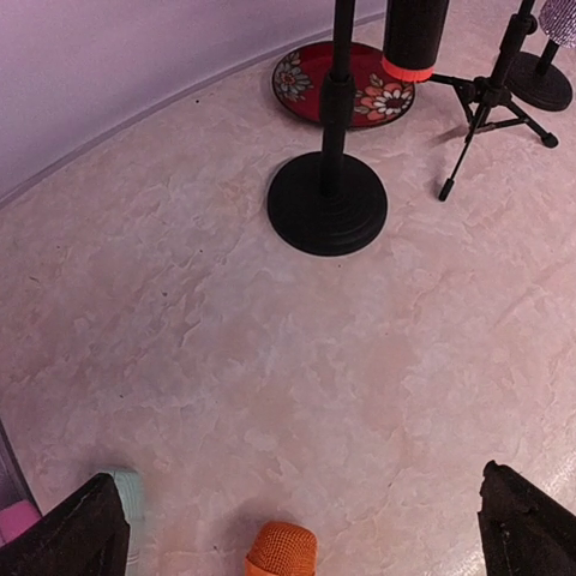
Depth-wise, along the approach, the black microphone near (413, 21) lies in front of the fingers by 172 mm.
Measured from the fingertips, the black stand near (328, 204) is 301 mm away.
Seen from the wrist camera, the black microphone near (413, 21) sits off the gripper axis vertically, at 132 mm up.
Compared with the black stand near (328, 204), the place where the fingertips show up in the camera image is lower.
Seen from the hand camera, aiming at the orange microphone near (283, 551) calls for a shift down.
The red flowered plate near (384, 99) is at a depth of 435 mm.
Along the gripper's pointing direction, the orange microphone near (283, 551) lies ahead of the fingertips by 75 mm.
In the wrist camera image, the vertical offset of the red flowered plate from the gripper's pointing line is 86 mm up.
